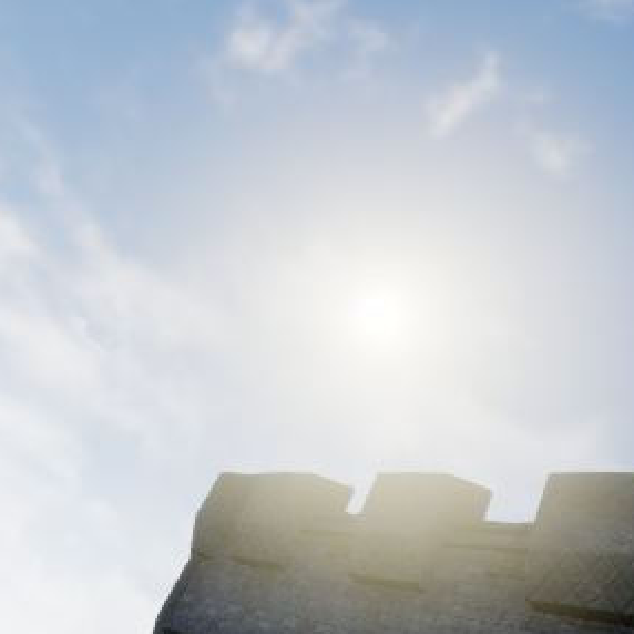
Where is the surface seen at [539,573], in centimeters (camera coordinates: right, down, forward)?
(267, 323, 948)

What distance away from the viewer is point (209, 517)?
48.3ft

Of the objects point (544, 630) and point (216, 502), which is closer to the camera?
point (544, 630)

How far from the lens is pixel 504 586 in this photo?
10.1 metres

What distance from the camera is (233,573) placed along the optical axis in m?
13.5

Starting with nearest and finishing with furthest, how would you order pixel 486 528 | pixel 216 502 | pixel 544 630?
pixel 544 630 < pixel 486 528 < pixel 216 502

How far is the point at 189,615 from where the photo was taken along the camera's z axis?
43.9ft

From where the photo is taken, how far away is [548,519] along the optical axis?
982 centimetres

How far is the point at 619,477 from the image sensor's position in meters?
9.70

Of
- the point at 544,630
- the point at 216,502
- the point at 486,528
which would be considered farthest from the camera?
the point at 216,502

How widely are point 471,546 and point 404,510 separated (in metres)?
1.10

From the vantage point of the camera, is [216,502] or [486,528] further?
[216,502]

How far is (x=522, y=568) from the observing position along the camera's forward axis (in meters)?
10.1

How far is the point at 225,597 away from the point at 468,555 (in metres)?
4.92

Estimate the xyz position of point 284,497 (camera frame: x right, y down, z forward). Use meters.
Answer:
(-0.73, 3.43, 13.42)

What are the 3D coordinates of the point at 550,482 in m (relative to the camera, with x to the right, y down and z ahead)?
(3.03, 2.26, 10.25)

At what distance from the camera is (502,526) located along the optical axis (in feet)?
35.6

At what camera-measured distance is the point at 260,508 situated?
1361 centimetres

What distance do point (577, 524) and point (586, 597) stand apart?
0.90 m

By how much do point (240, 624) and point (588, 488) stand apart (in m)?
6.33

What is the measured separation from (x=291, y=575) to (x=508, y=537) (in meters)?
3.96

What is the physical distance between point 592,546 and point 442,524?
99.2 inches
